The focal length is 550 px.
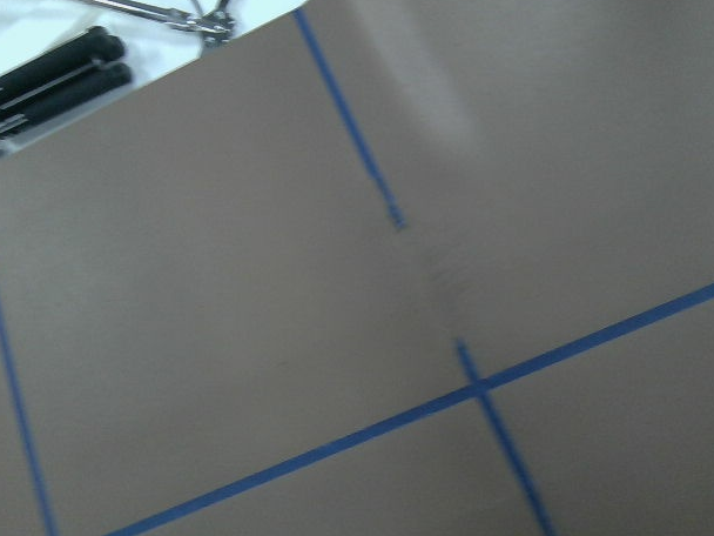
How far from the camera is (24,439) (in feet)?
1.737

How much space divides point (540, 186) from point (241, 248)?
0.897 feet

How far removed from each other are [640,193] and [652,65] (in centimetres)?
11.0

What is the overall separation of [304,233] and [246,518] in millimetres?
259

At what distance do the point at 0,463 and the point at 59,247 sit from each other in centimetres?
21.8

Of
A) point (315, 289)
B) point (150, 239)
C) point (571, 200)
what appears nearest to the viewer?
point (571, 200)

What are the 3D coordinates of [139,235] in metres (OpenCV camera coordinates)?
(-0.215, -0.032, 0.543)

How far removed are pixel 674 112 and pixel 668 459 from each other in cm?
27.3

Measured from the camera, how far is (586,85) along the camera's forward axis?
0.463m

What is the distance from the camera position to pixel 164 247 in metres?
0.534

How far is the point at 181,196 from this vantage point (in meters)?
0.540

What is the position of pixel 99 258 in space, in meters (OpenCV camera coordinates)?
(-0.257, -0.010, 0.548)

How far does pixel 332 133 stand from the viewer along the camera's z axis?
510 mm

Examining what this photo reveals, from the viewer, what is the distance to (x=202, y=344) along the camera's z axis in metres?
0.507

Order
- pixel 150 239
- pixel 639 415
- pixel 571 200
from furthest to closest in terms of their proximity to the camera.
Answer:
pixel 150 239
pixel 571 200
pixel 639 415

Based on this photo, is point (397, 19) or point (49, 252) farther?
point (49, 252)

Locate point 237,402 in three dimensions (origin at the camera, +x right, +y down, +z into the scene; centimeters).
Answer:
(-10.6, 12.0, 48.7)

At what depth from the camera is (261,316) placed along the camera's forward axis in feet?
1.633

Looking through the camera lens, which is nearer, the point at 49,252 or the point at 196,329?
the point at 196,329

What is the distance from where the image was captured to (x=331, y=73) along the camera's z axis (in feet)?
1.700

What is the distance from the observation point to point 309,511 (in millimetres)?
465

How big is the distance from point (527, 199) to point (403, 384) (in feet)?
0.614

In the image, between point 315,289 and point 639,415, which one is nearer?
point 639,415
